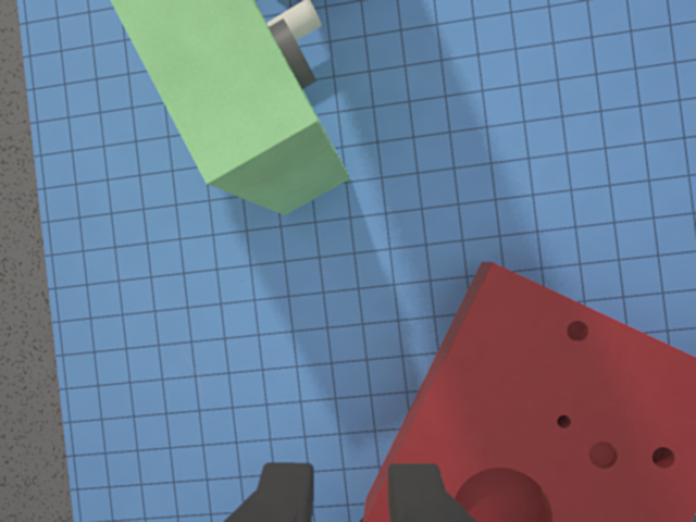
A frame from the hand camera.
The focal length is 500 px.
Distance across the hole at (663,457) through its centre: 10 millimetres
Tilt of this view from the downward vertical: 6 deg
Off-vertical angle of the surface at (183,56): 90 deg
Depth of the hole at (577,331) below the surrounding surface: 6 millimetres
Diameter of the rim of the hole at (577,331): 9 millimetres
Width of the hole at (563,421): 6 millimetres
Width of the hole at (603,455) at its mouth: 12 millimetres
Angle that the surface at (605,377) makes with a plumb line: 90 deg
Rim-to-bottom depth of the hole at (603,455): 4 millimetres
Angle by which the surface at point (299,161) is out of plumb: 0 deg
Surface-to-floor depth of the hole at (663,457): 11 millimetres
